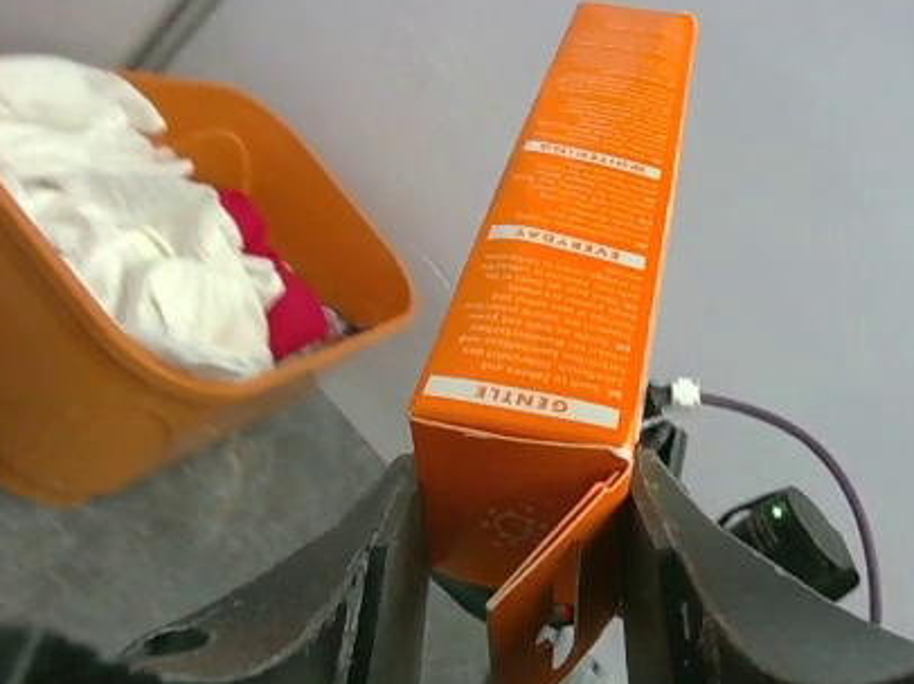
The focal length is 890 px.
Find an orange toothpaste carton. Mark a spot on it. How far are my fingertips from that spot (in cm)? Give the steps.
Where the fingertips would meet: pixel (525, 464), depth ≈ 14.9 cm
Orange toothpaste carton: pixel (534, 379), depth ≈ 12.4 cm
Ahead = object depth - fingertip depth = 12.4 - 14.9 = -2.5 cm
Right of the fingertips ≈ 0.2 cm
Down from the fingertips ≈ -1.5 cm
Straight-line distance = √(ahead² + right² + down²) = √((-2.5)² + 0.2² + (-1.5)²) = 2.9 cm
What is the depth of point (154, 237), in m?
0.590
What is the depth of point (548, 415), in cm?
12.0
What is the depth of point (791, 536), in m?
0.486
